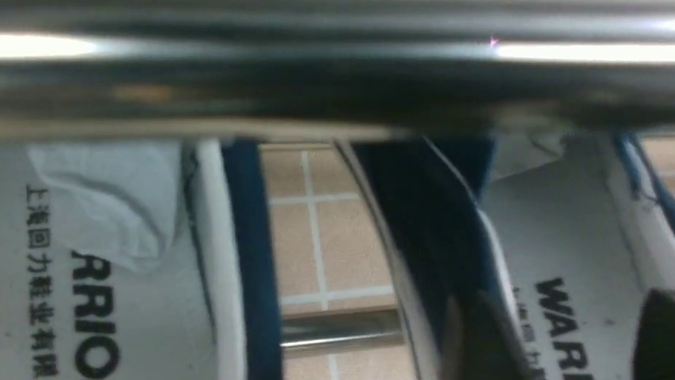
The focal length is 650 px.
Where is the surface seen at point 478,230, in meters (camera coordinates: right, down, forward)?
(0.028, 0.008, 0.132)

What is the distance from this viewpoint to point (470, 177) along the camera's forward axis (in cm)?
13.6

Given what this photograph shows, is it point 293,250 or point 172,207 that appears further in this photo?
point 293,250

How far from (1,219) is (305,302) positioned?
0.14 m

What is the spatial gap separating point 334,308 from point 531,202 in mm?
117

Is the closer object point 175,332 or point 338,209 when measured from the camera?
point 175,332

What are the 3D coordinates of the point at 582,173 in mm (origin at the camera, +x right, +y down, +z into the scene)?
(59, -4, 160)

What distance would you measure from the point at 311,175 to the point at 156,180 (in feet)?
0.45

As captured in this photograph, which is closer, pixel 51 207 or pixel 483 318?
pixel 483 318

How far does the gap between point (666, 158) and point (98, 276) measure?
0.29 m

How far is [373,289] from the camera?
10.38 inches

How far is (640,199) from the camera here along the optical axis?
154mm

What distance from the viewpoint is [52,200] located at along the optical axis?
14.3 cm

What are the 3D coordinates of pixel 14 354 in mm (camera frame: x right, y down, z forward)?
(-65, 33, 131)

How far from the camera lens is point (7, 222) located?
0.14 m

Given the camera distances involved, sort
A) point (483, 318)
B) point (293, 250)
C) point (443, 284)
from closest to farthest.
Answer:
point (483, 318), point (443, 284), point (293, 250)

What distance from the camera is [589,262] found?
6.05 inches

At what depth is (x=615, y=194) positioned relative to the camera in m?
0.16

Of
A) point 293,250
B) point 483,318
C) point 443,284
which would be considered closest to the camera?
point 483,318

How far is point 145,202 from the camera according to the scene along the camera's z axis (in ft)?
0.46

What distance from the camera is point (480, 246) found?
13.1cm

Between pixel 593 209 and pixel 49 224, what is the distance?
0.408ft

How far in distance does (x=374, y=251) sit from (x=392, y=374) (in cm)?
4.9
